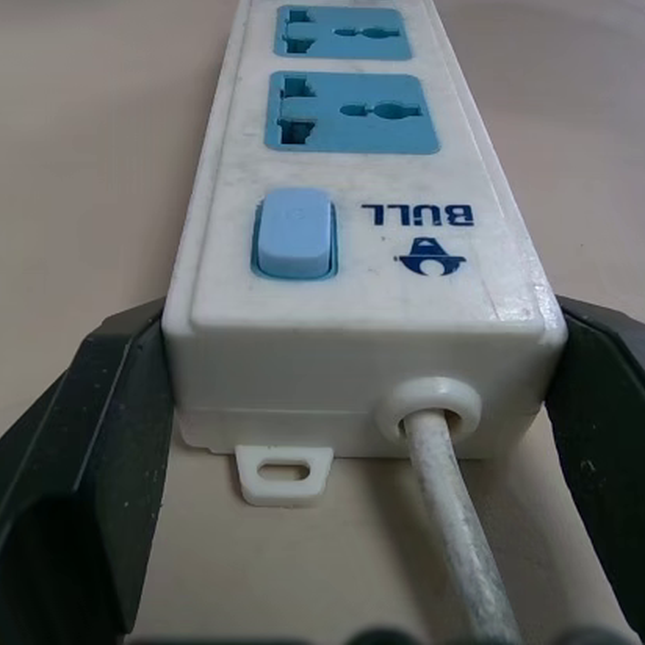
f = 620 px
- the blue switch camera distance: 3.5 inches
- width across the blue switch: 0.4 inches
